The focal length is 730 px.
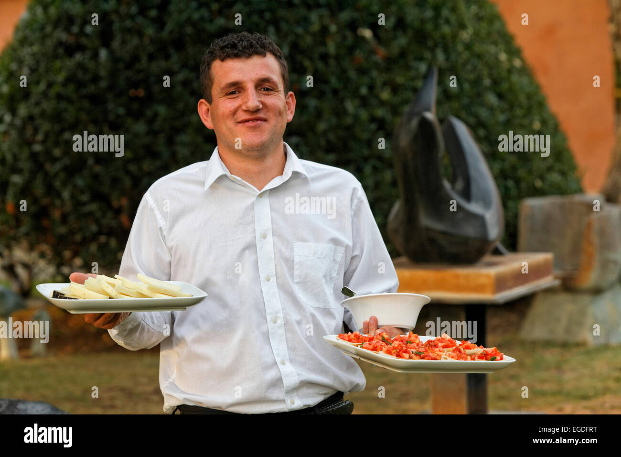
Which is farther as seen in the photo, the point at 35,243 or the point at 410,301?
the point at 35,243

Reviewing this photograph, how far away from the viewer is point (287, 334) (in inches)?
96.1

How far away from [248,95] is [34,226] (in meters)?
4.15

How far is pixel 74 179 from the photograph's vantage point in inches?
223

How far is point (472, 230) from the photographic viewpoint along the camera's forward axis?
4.30m

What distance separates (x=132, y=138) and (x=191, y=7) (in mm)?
1070

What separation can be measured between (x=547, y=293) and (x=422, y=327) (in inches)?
50.8

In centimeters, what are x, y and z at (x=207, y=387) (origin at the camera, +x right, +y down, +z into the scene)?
(-34, 52, 241)

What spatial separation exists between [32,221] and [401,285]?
11.3ft

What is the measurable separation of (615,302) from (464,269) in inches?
145

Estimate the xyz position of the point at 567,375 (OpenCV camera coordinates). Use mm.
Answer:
(2141, 1225, 6086)

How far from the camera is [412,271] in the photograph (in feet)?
13.3

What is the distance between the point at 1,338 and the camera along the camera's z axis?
6461 mm

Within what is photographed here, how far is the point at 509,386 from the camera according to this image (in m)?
5.85

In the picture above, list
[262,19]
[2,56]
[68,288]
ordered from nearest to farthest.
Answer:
[68,288], [262,19], [2,56]

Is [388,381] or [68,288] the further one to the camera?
[388,381]

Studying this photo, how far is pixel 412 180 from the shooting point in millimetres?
4434

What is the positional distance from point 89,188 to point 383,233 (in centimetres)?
233

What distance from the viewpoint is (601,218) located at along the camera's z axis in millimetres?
6805

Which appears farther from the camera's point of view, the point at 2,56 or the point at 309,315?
the point at 2,56

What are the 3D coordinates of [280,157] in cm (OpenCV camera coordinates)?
(-11, -25, 260)

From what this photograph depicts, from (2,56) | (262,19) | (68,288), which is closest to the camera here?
(68,288)

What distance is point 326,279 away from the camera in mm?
2529
